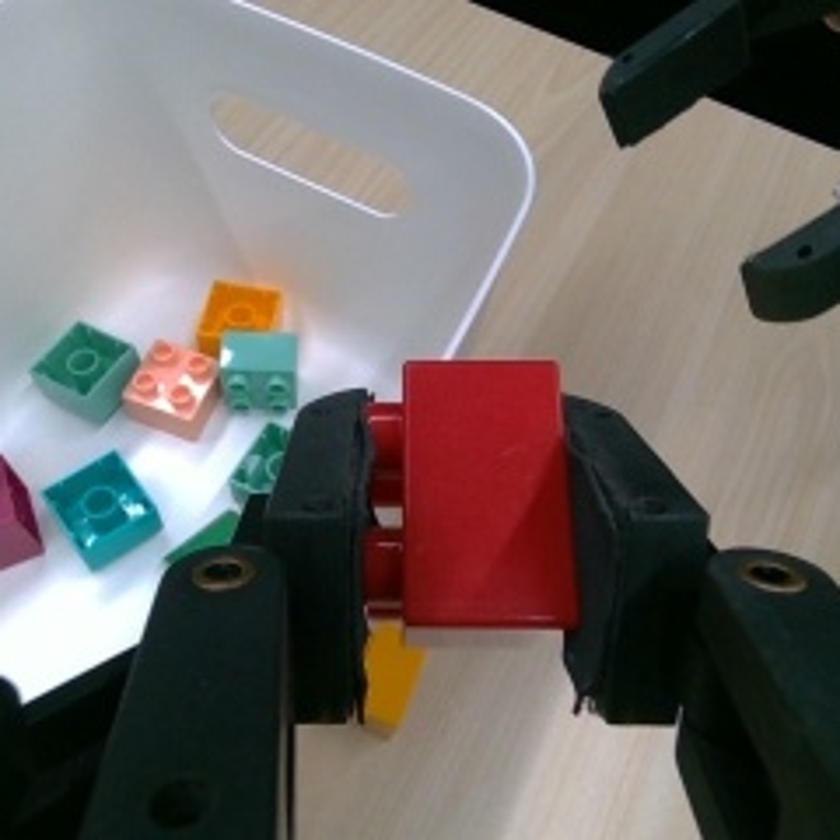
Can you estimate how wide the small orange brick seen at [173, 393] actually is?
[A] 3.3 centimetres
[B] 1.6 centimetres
[A] 3.3 centimetres
